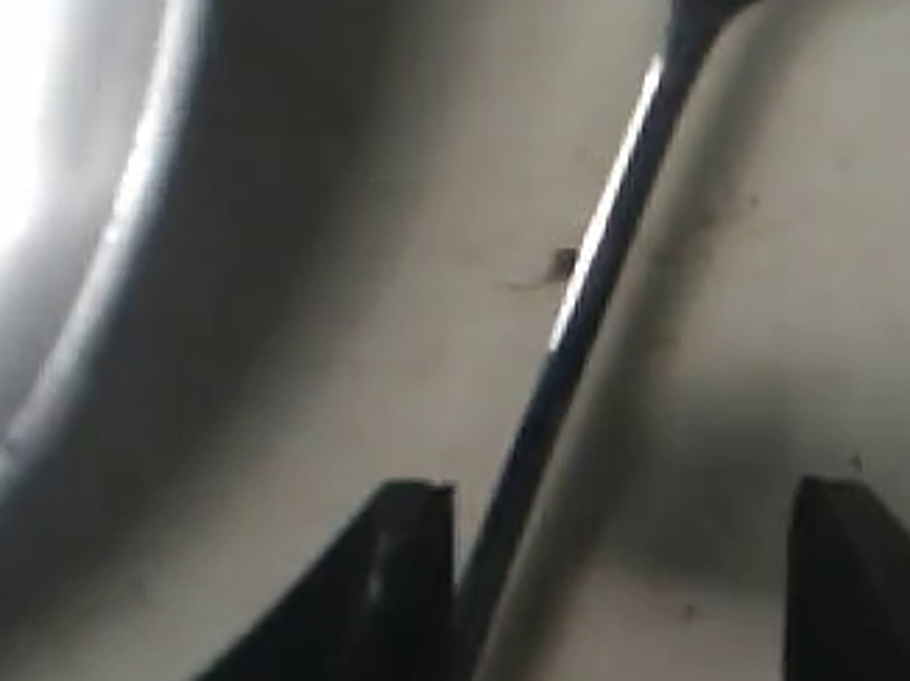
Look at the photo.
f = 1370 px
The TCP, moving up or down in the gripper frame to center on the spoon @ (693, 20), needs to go 2 inches up.
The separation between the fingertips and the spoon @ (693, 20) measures 2 inches.
